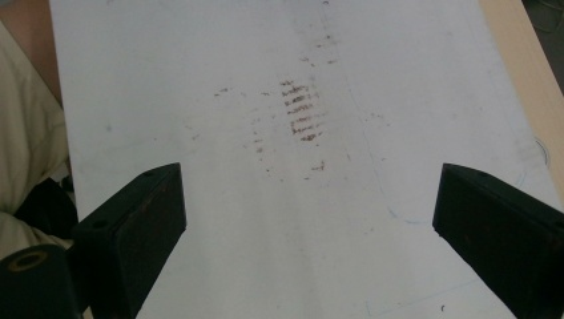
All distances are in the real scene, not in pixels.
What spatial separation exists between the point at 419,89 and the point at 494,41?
12.8cm

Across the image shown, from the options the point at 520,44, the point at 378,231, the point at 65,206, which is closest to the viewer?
the point at 378,231

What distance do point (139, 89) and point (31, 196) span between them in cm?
35.6

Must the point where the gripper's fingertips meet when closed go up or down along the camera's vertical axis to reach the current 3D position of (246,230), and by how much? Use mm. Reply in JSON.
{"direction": "down", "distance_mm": 65}

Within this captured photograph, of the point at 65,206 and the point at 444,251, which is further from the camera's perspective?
the point at 65,206

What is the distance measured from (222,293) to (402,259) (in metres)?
0.18

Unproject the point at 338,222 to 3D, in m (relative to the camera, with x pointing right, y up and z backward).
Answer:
(0.059, -0.066, -0.299)

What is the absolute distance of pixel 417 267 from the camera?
0.30m

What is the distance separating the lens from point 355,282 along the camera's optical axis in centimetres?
28.9

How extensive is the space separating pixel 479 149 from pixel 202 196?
0.31m

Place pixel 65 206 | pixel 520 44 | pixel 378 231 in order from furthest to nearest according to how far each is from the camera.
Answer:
pixel 65 206, pixel 520 44, pixel 378 231

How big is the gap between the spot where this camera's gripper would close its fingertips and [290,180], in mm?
190

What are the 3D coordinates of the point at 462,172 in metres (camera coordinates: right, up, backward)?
(0.054, -0.004, -0.086)

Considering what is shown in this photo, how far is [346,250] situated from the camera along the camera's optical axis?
294mm

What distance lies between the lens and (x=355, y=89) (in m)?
0.33

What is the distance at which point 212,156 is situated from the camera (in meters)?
0.30

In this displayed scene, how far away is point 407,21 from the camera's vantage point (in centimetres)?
35.5

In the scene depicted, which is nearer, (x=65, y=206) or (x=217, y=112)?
(x=217, y=112)

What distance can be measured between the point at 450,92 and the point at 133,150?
1.186 feet

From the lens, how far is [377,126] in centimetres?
32.3

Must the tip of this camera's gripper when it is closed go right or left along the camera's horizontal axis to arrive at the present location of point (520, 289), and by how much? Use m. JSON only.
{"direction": "right", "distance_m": 0.047}

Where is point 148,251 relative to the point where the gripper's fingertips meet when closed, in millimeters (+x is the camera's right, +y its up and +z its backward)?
(-43, -17, 39)

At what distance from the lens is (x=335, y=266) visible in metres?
0.29

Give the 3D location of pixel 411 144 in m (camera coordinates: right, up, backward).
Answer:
(0.146, 0.017, -0.323)

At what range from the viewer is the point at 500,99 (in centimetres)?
34.7

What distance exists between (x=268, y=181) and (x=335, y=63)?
0.16 meters

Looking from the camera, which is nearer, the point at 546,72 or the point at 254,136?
the point at 254,136
